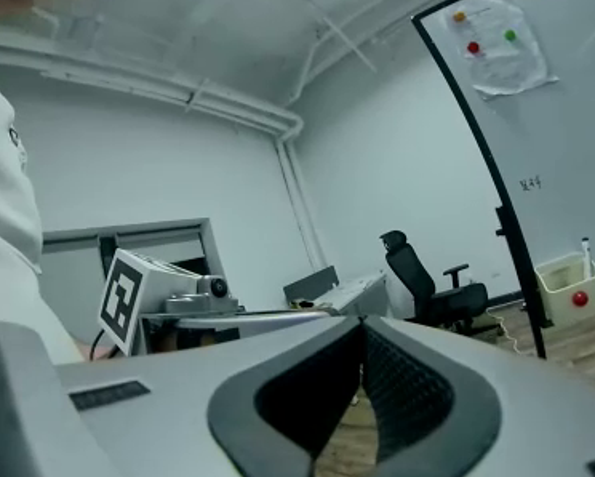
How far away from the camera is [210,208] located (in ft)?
7.430

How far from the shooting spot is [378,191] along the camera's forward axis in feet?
8.132

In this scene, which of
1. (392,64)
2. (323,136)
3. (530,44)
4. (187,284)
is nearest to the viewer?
(187,284)

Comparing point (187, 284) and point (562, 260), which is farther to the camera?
point (562, 260)

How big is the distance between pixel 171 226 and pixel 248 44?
2035 mm

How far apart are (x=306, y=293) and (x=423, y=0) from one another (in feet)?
11.100

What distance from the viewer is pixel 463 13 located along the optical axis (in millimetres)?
358

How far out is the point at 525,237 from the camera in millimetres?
390

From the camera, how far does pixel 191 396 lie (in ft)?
0.182

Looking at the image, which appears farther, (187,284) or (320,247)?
(320,247)

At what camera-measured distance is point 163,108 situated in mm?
2085

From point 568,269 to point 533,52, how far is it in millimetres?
528

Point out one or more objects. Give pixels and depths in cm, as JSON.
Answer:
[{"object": "basket", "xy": [565, 279], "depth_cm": 31.1}, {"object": "marker", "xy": [586, 250], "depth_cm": 26.9}]

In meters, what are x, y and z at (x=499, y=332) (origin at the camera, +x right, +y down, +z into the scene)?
(1.599, 0.867, 1.528)

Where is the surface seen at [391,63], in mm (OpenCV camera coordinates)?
(960, -1978, 2141)

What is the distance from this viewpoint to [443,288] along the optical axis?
2187 millimetres

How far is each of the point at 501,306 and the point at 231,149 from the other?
3280mm

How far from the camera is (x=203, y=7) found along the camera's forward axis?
1659mm
